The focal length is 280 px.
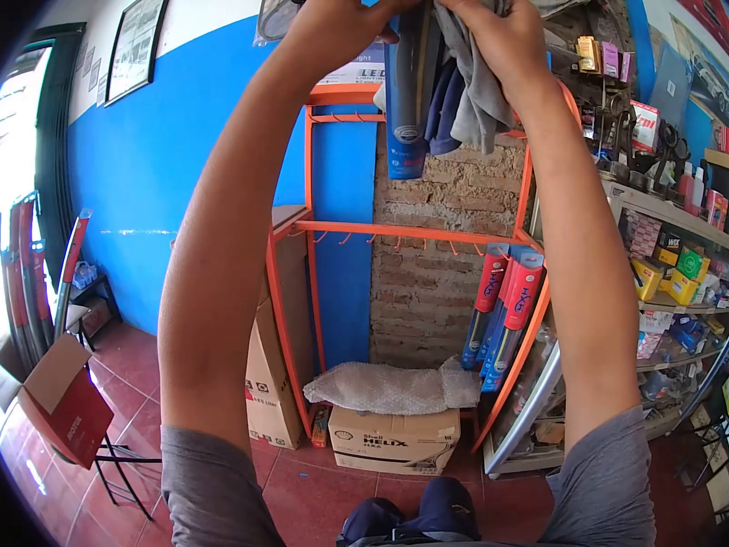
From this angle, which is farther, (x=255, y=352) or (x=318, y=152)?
(x=318, y=152)

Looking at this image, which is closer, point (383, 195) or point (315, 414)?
point (383, 195)

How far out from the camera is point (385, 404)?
30.21 inches

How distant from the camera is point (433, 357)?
1.12m

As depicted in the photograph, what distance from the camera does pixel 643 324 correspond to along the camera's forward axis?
506mm

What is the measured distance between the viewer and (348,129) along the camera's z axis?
0.76 metres

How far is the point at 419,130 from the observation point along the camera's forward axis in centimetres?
36.4

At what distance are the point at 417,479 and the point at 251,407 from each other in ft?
2.20

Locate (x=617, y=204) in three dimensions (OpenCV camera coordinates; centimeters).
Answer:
(44.9, -12.5, 33.6)

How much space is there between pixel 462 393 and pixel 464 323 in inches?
11.96

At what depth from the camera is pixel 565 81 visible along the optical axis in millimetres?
549

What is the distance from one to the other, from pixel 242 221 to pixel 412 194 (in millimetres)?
740

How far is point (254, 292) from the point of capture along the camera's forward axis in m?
0.20

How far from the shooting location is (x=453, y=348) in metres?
1.07

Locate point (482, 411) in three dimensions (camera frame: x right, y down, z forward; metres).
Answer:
(0.502, 0.608, 1.041)

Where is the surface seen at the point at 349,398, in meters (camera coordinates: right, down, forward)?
(-0.051, 0.374, 0.786)

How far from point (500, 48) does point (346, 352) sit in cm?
112.8

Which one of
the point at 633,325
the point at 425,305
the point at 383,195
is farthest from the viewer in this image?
the point at 425,305

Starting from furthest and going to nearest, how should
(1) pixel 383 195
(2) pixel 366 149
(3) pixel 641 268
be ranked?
(1) pixel 383 195, (2) pixel 366 149, (3) pixel 641 268

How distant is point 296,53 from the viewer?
14.4cm

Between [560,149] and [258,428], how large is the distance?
1215 mm

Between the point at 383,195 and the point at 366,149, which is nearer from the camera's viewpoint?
the point at 366,149

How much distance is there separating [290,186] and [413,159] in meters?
0.55
